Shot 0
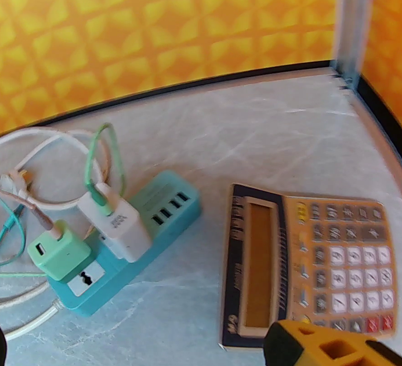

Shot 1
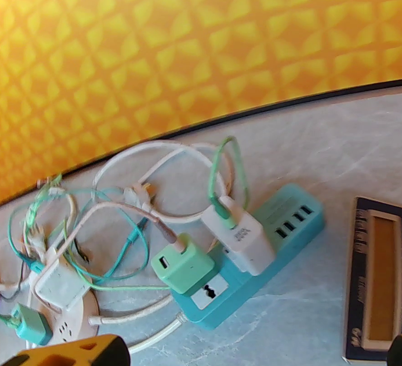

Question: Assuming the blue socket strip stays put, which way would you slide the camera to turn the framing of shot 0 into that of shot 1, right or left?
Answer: left

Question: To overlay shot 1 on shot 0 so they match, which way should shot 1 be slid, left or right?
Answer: left

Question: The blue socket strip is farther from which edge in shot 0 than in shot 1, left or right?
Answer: right

